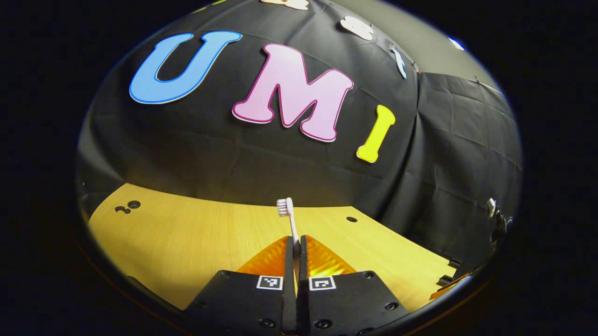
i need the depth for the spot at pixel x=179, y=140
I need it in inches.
12.1 inches
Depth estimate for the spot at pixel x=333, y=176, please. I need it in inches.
22.5 inches
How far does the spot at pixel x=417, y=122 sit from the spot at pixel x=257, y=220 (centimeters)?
106.4 centimeters
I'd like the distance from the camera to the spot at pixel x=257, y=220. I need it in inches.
17.3 inches
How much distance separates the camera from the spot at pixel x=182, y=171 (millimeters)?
354 millimeters
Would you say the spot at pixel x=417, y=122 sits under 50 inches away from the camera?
yes
